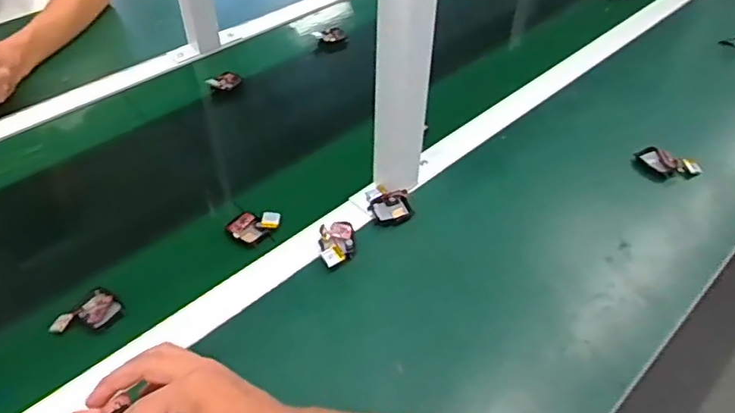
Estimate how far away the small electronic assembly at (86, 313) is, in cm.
55.1
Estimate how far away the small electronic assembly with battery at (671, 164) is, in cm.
71.0
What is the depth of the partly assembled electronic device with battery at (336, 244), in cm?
61.0
